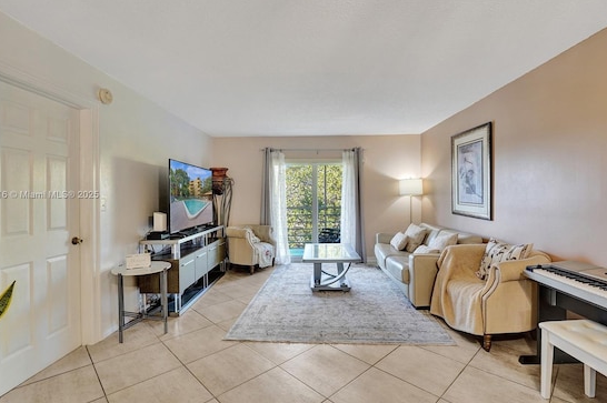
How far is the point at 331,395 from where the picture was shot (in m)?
1.74

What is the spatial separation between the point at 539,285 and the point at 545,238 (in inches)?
18.8

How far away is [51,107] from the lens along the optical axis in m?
2.12

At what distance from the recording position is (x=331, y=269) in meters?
4.41

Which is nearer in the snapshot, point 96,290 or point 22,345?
point 22,345

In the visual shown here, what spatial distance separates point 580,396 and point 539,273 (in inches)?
29.9

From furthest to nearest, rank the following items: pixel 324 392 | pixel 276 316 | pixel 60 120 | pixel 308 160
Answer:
pixel 308 160 > pixel 276 316 > pixel 60 120 > pixel 324 392

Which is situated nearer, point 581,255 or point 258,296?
point 581,255

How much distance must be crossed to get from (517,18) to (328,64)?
129cm

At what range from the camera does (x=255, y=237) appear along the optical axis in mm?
4698

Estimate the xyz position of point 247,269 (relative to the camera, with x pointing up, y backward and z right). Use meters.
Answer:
(-1.16, -4.64, -0.95)

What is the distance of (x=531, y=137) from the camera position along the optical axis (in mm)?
2381

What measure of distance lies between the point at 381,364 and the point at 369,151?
3.71 m

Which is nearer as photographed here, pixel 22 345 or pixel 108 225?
pixel 22 345

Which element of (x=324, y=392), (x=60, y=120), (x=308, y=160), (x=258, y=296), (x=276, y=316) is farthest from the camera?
(x=308, y=160)

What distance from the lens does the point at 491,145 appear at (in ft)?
9.62

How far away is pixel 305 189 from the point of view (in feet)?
17.1

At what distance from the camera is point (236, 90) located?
2.79m

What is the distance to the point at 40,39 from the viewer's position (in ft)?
6.25

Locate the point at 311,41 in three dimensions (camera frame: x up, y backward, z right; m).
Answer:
(1.15, -1.88, 0.06)

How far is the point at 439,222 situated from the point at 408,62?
2.86 m

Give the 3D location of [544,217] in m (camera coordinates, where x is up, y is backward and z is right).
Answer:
(-0.14, -2.28, 2.13)

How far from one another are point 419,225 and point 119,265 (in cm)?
412
